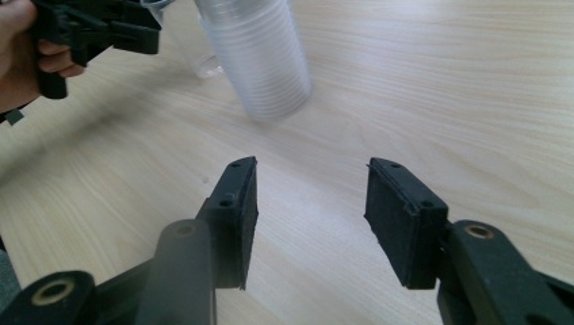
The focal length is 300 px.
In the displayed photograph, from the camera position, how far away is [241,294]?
0.585 ft

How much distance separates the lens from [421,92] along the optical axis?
0.777ft

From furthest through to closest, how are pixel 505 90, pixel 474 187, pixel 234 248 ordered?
pixel 505 90 → pixel 474 187 → pixel 234 248

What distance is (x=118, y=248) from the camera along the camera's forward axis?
0.746 feet

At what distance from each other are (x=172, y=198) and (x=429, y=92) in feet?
0.741

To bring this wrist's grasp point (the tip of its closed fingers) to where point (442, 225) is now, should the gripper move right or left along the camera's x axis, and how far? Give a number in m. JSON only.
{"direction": "right", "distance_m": 0.029}

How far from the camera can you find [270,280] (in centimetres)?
17.8

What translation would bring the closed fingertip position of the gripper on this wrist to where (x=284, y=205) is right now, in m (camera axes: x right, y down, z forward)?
(-0.010, 0.024, 0.096)

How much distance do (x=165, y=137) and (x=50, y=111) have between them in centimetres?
24.8

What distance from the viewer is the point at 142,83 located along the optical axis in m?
0.387

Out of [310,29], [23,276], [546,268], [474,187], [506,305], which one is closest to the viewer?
[506,305]

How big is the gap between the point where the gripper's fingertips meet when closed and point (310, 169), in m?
0.109

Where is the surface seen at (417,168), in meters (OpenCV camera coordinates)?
(0.088, 0.004, 0.197)

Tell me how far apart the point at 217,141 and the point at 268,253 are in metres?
0.125

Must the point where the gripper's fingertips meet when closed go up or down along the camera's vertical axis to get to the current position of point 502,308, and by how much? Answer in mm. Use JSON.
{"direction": "down", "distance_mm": 17}

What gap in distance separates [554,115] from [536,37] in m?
0.090

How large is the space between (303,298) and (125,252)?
0.144 metres

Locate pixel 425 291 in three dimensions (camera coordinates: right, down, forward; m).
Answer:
(0.072, 0.067, 0.152)

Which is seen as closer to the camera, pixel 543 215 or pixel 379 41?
pixel 543 215

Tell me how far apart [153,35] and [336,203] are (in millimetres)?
229

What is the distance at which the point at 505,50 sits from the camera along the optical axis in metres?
0.239

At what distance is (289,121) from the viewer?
0.260m

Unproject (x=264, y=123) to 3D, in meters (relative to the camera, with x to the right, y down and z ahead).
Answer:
(-0.020, -0.035, 0.268)

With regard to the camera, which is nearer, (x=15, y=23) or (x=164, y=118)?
(x=15, y=23)

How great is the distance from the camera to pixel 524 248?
151 millimetres

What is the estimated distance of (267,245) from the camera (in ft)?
0.634

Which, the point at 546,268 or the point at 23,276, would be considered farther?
the point at 23,276
